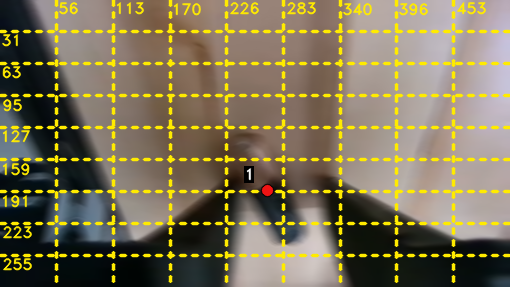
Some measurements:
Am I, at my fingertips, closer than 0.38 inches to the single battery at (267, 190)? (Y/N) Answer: N.
